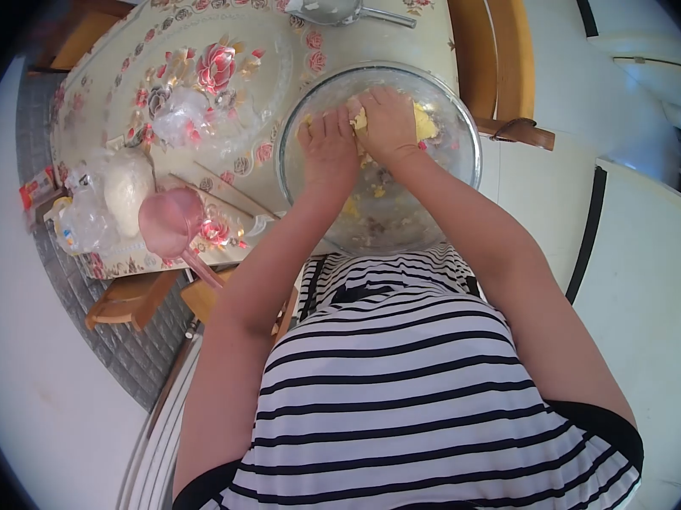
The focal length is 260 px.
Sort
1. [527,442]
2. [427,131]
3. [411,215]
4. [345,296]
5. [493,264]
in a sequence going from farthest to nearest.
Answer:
[411,215], [427,131], [345,296], [493,264], [527,442]

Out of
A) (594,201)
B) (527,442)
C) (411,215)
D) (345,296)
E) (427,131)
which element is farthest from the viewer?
(594,201)

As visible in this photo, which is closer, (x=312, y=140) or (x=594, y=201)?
(x=312, y=140)

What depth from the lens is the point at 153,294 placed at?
1.825 ft

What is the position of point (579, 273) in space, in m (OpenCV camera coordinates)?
(1.732, 0.116, 1.297)

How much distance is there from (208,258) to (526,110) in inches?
27.63

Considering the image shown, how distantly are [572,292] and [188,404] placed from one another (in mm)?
2270

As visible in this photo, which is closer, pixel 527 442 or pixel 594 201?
pixel 527 442

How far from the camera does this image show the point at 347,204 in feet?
1.569

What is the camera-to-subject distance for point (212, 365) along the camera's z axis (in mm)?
212

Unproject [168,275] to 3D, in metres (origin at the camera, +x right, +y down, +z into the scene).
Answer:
(-0.485, 0.054, 0.617)

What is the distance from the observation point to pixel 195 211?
49.0cm

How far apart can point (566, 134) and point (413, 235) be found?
1446 mm

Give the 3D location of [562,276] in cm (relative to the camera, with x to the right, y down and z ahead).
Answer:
(163.0, 14.5, 139.8)

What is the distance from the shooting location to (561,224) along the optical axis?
1.225 m

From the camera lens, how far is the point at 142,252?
593 millimetres

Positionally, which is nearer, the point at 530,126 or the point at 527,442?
the point at 527,442

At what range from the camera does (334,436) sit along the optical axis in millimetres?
137

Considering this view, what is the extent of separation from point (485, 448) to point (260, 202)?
52.3 centimetres

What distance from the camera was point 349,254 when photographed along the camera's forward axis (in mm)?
434

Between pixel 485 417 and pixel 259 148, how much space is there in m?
0.522

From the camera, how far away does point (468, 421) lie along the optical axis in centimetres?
12.5

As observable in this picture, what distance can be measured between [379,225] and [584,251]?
176.8 cm
